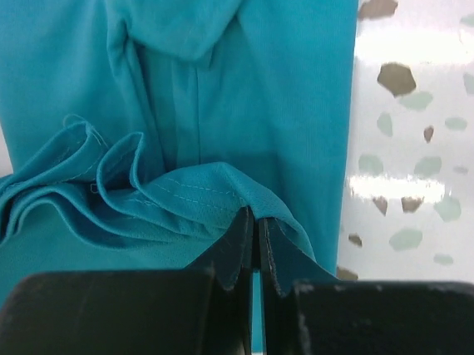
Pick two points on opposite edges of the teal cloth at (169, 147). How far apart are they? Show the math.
Real size ≈ 21.2 cm
Edge pixels: (8, 147), (345, 147)
Apparent size = 345 - 8 = 337 px
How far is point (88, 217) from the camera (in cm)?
16.3
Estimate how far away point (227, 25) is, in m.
0.171
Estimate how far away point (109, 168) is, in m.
0.168
